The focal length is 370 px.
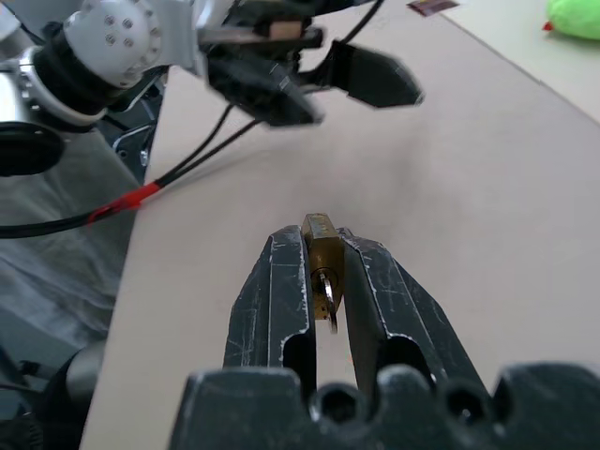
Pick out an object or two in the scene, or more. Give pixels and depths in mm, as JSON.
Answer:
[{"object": "brass padlock", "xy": [321, 246], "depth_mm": 90}]

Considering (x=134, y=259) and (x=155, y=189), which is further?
(x=155, y=189)

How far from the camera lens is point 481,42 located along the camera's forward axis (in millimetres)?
416

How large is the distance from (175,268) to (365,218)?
0.149 meters

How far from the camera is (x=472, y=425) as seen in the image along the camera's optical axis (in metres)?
0.048

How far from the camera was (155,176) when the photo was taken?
37.7cm

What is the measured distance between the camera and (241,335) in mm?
62

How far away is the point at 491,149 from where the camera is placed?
28.9 cm

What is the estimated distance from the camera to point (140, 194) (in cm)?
35.6

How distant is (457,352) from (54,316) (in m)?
0.855

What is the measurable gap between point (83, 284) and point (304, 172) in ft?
1.882

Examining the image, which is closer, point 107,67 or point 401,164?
point 107,67

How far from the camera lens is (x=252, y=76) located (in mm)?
198

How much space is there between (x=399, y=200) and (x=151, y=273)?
198mm

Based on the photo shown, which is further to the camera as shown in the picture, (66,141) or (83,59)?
(66,141)

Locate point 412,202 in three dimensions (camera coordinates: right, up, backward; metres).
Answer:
(0.085, 0.015, -0.270)

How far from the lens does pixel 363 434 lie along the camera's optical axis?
4.6 centimetres

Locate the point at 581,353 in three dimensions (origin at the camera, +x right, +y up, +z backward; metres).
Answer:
(0.138, -0.064, -0.178)
